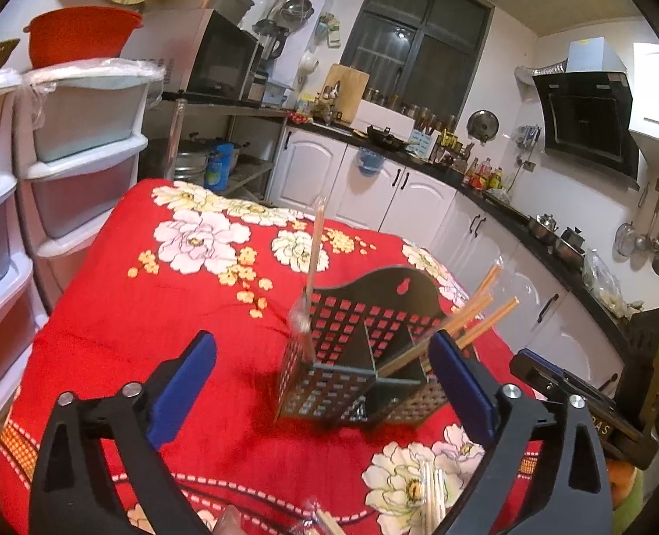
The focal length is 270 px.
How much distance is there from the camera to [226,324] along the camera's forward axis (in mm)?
309

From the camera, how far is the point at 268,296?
14.67 inches

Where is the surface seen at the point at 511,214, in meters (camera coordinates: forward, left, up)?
(1.214, -0.997, 0.281)

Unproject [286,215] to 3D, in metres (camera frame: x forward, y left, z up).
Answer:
(0.585, 0.094, 0.115)

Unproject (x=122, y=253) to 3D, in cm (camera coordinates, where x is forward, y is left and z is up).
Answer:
(32.1, 31.2, 2.0)

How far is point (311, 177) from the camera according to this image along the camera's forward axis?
5.727 ft

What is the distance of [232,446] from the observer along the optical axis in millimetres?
192

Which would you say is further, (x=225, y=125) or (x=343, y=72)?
(x=343, y=72)

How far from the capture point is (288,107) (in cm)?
183.7

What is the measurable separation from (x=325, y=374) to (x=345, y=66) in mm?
2327

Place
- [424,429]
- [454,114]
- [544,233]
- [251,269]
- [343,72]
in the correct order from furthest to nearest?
[454,114], [343,72], [544,233], [251,269], [424,429]

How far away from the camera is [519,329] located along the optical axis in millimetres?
848

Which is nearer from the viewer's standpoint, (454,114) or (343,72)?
(343,72)

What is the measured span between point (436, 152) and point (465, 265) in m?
1.13

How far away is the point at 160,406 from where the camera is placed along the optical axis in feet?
0.20

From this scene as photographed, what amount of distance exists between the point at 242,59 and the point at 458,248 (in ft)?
4.93

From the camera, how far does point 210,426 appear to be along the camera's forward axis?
0.655 feet

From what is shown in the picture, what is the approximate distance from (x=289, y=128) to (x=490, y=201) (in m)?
1.34

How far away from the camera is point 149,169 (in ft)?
2.02

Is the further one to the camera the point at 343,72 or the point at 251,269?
the point at 343,72

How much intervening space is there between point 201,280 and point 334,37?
2.30 m

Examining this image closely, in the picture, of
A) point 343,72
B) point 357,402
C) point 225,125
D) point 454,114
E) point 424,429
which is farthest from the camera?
point 454,114

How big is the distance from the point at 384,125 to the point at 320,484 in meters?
2.32
